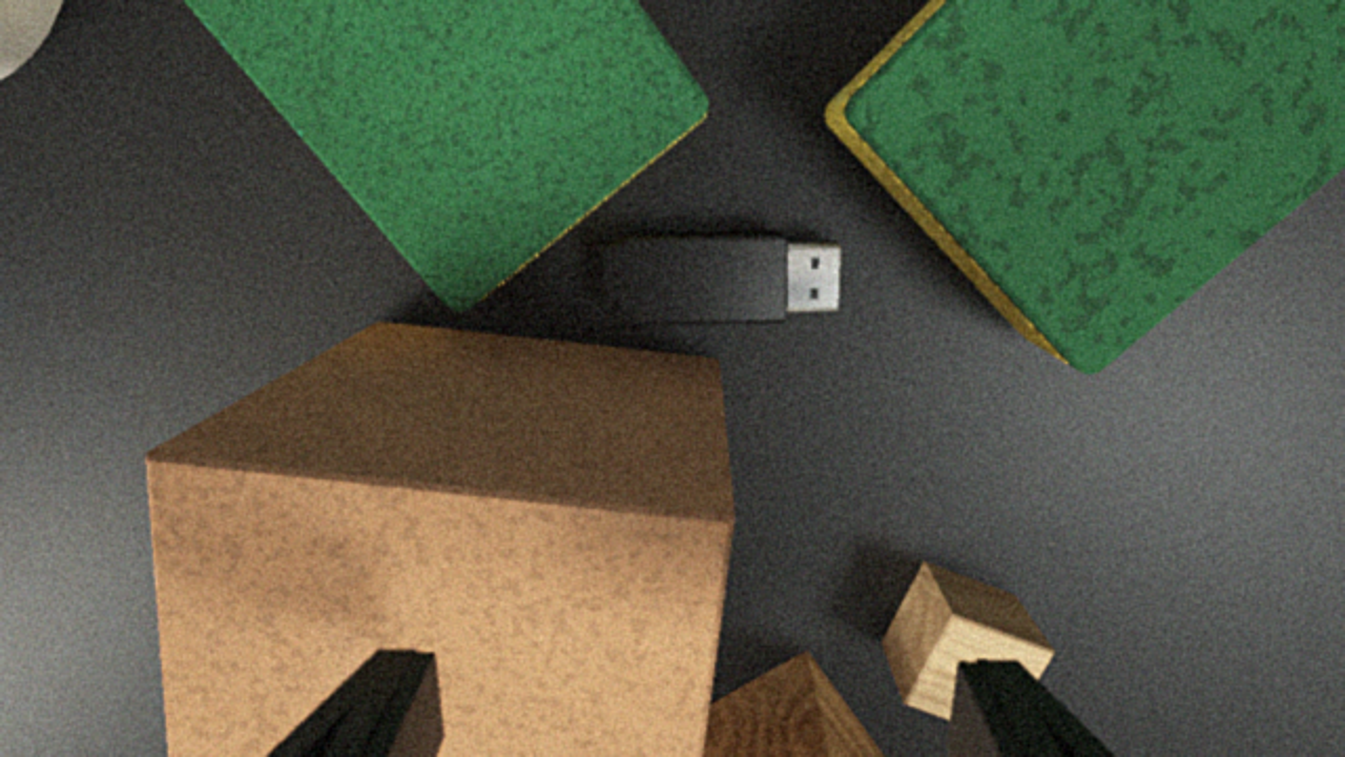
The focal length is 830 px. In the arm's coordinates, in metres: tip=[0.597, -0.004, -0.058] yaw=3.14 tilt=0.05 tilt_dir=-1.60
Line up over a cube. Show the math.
Cube: pixel (953, 631)
Spot straight below the gripper: (694, 626)
Gap right in the image ≈ 0.056 m
Gap up in the image ≈ -0.039 m
Image right, in the arm's axes = (cos(yaw), sin(yaw)) = (cos(3.14), sin(3.14)) = (-1.000, 0.002)
Image up, in the arm's axes = (-sin(yaw), cos(yaw)) = (-0.002, -1.000)
Move = gap right × image right + gap up × image up = 0.056 × (-1.000, 0.002) + (-0.039) × (-0.002, -1.000) = (-0.056, 0.039) m
Target = tip + move = (0.597, -0.004) + (-0.056, 0.039) = (0.541, 0.035) m
Length of the move = √((-0.056)² + 0.039²) = 0.068 m
Already lined up (within 0.02 m)? 0.068 ≥ 0.02, so no
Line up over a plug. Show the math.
Plug: pixel (717, 276)
Spot straight below the gripper: (694, 626)
Gap right in the image ≈ 0.005 m
Gap up in the image ≈ 0.036 m
Image right, in the arm's axes = (cos(yaw), sin(yaw)) = (cos(3.14), sin(3.14)) = (-1.000, 0.002)
Image up, in the arm's axes = (-sin(yaw), cos(yaw)) = (-0.002, -1.000)
Move = gap right × image right + gap up × image up = 0.005 × (-1.000, 0.002) + 0.036 × (-0.002, -1.000) = (-0.005, -0.036) m
Target = tip + move = (0.597, -0.004) + (-0.005, -0.036) = (0.592, -0.040) m
Length of the move = √((-0.005)² + (-0.036)²) = 0.036 m
Already lined up (within 0.02 m)? 0.036 ≥ 0.02, so no
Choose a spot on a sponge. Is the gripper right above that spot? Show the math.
Sponge: pixel (467, 114)
Spot straight below the gripper: (694, 626)
Gap right in the image ≈ -0.042 m
Gap up in the image ≈ 0.069 m
Image right, in the arm's axes = (cos(yaw), sin(yaw)) = (cos(3.14), sin(3.14)) = (-1.000, 0.002)
Image up, in the arm's axes = (-sin(yaw), cos(yaw)) = (-0.002, -1.000)
Move = gap right × image right + gap up × image up = -0.042 × (-1.000, 0.002) + 0.069 × (-0.002, -1.000) = (0.042, -0.069) m
Target = tip + move = (0.597, -0.004) + (0.042, -0.069) = (0.639, -0.073) m
Length of the move = √(0.042² + (-0.069)²) = 0.081 m
Lined up (within 0.02 m)? 0.081 ≥ 0.02, so no
